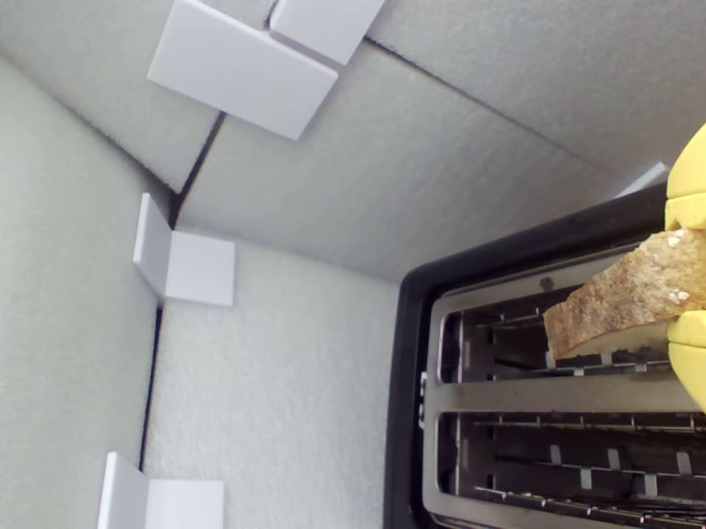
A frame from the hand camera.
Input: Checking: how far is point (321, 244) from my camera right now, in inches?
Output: 21.8 inches
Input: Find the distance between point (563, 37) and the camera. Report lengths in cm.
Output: 39.9 centimeters
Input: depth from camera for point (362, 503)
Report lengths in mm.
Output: 460 millimeters
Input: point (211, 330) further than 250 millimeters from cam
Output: yep
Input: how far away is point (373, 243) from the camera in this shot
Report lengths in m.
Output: 0.560 meters
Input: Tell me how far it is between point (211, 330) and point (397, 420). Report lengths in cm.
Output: 17.6 centimeters
